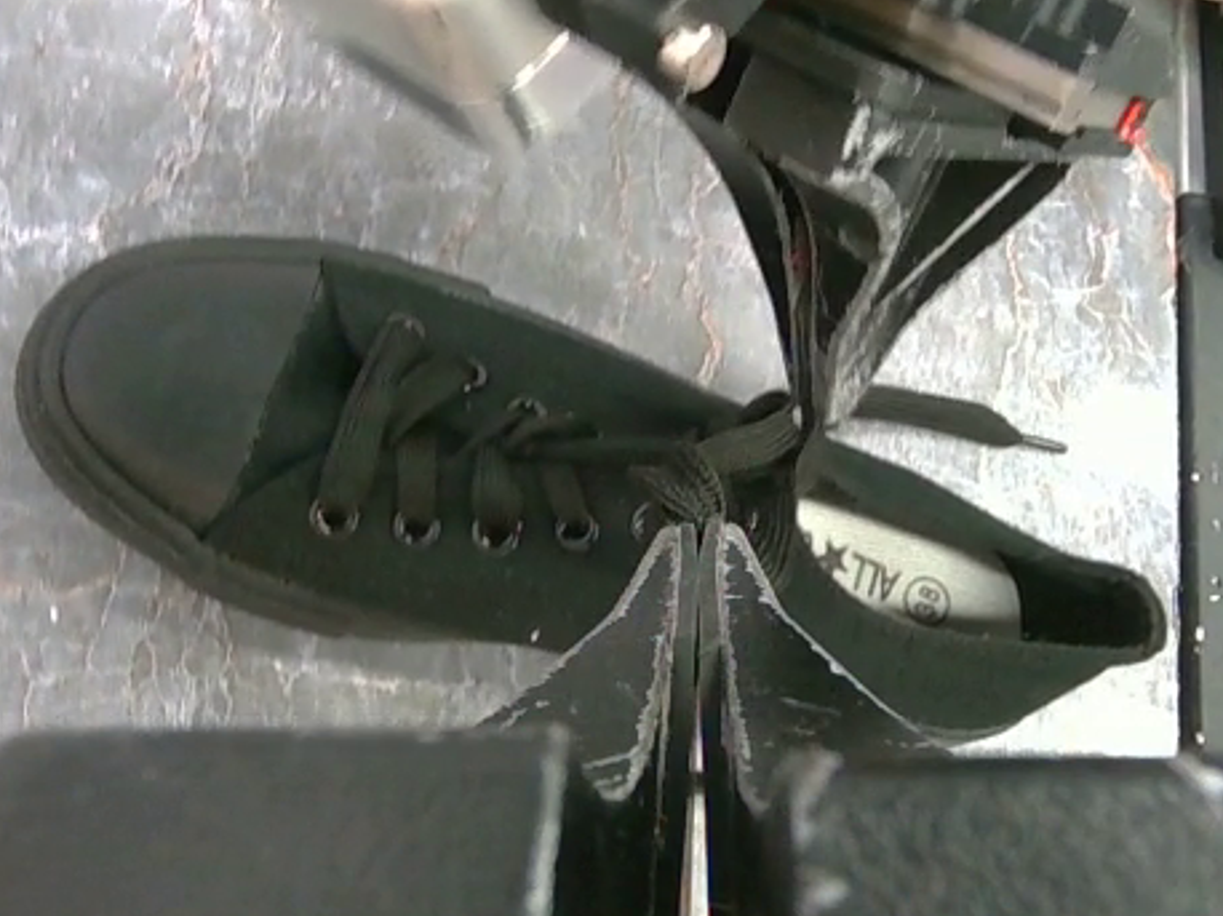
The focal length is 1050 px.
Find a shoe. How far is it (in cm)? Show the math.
Location: (337, 436)
Opposite edges: (28, 340), (1083, 680)
Size in the image = √((1083 − 28)² + (680 − 340)²) = 1108 px
Real size ≈ 23.2 cm
Depth = focal length × real size / size in the image = 1050 × 23.2 / 1108 = 22.0 cm
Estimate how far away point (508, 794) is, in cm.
3.3
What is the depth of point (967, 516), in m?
0.267
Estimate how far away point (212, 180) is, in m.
0.272
